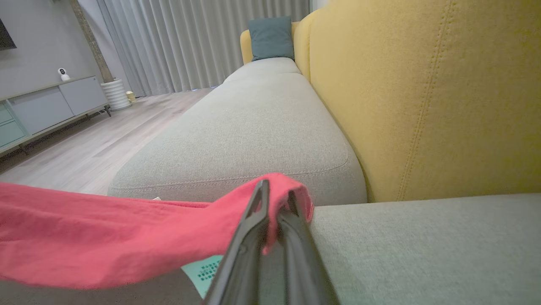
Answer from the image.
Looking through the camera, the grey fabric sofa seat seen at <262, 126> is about 50.7 centimeters away.
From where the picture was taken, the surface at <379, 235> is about 19.8 centimeters away.
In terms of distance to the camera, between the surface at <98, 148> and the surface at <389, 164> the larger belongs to the surface at <98, 148>.
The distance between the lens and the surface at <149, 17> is 288.6 centimeters.
